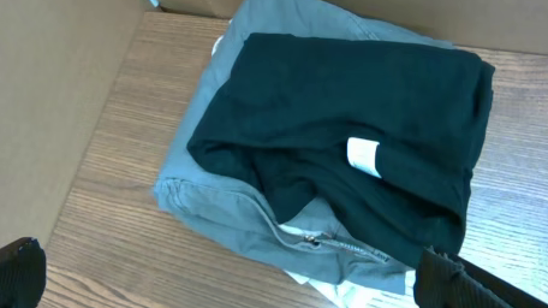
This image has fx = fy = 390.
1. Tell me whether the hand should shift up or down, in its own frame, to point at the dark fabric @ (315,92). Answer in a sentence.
It's down in the gripper's frame.
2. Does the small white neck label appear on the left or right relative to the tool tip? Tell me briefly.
Right.
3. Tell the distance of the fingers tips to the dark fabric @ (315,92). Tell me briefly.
Something like 277mm.
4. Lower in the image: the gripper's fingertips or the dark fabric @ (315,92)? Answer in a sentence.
In the image, the gripper's fingertips appear lower than the dark fabric @ (315,92).
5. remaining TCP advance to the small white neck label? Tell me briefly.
215mm from the fingertips.
